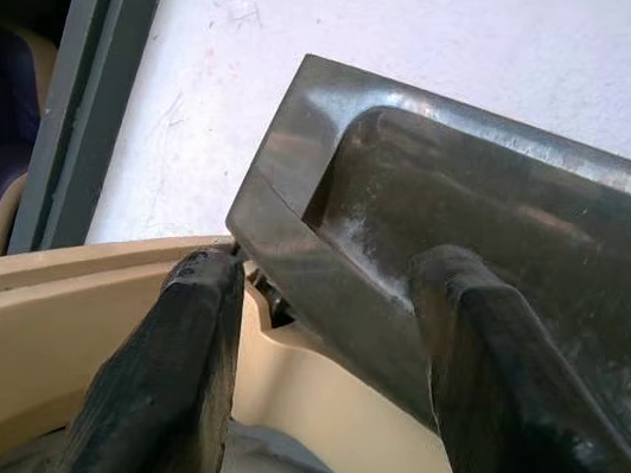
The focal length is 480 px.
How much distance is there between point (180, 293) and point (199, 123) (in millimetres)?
510

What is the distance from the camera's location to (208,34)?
0.54 m

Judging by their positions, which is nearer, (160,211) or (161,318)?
(161,318)

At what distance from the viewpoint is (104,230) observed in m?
0.64

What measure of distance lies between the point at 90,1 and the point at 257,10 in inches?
8.38

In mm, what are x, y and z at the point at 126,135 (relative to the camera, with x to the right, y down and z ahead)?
(-245, -131, 609)

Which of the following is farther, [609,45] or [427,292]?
[609,45]

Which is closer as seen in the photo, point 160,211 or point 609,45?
point 609,45

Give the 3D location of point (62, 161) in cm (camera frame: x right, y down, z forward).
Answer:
(-33.1, -9.8, 61.0)

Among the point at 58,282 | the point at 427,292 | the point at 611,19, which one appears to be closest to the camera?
the point at 427,292

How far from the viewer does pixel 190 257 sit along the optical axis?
0.09 meters

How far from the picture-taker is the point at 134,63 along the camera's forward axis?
58.6cm

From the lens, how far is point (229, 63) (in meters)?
0.53

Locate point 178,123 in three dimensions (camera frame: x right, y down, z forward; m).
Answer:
(-0.164, -0.135, 0.566)

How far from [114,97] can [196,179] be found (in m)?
0.16

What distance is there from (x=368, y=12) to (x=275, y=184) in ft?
0.84

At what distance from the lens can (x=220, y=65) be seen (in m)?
0.53

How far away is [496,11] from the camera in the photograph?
37.9cm

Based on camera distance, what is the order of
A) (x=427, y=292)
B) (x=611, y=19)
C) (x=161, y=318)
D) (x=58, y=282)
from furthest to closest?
1. (x=611, y=19)
2. (x=58, y=282)
3. (x=427, y=292)
4. (x=161, y=318)

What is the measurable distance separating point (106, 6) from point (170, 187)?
226 mm

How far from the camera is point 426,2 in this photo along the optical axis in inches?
16.15

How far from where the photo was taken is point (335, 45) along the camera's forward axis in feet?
1.51
